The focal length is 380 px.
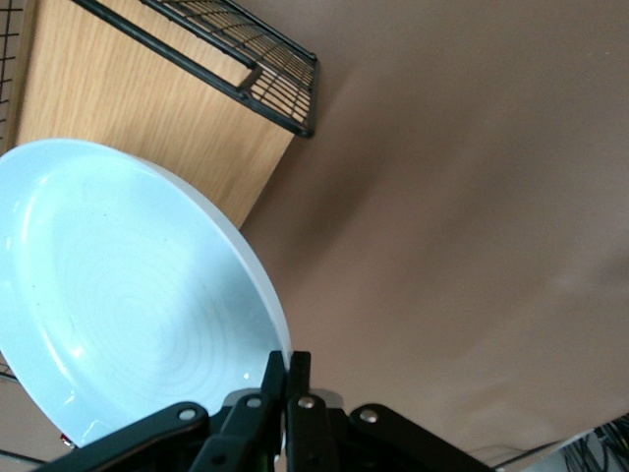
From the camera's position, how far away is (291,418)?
107 millimetres

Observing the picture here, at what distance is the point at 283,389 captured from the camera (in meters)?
0.130

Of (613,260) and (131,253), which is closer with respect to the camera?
(131,253)

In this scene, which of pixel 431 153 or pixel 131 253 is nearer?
pixel 131 253

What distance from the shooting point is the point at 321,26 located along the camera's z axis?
1.102 feet

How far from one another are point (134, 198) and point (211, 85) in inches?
2.39

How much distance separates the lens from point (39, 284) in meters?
0.201

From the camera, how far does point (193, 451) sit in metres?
0.106

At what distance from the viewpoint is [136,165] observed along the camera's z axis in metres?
0.153

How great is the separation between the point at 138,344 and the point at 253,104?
142 millimetres

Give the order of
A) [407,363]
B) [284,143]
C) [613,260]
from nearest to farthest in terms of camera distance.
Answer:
1. [284,143]
2. [613,260]
3. [407,363]

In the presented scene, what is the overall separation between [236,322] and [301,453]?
8.9 centimetres

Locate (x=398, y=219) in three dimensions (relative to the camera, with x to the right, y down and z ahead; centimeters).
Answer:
(9.3, -2.0, 43.5)

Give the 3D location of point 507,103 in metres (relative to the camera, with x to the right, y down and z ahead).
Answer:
(0.185, -0.130, 0.366)

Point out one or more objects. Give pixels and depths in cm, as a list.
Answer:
- wooden tray (129, 98): 22.0 cm
- pale blue plate (129, 306): 19.3 cm

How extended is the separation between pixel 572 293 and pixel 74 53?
56.6 cm

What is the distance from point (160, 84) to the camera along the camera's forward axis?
21.5 cm

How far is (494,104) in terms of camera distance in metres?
0.367
